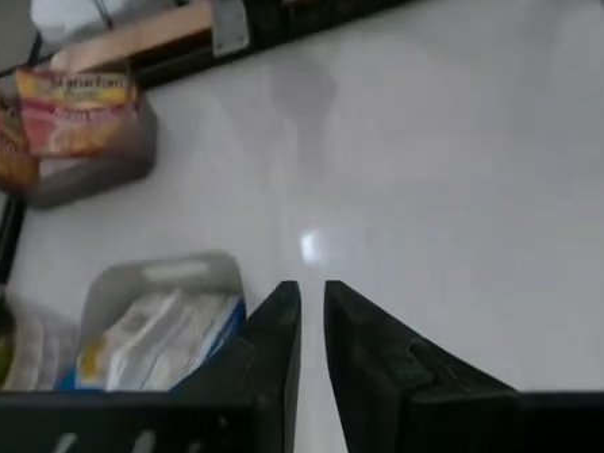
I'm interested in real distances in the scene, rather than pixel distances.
distance from point (x=512, y=150) to point (x=570, y=325):
0.166 m
distance from point (x=368, y=260) to point (x=187, y=212):
0.209 m
distance from point (x=296, y=0) to point (x=524, y=134):
0.348 m
depth to point (x=512, y=150):
0.416 m
point (x=524, y=134) camera distance:
0.421 m
depth reading for point (x=570, y=325):
0.331 m
point (x=74, y=144) z distance from camera:
0.466 m
